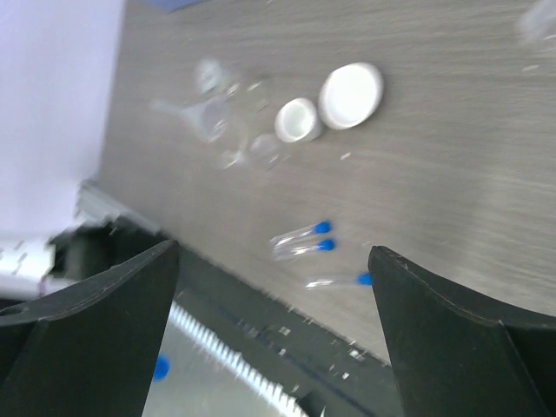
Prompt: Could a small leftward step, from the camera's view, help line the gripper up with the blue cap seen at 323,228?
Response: No.

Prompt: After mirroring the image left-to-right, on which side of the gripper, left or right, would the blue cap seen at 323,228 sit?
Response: Left.

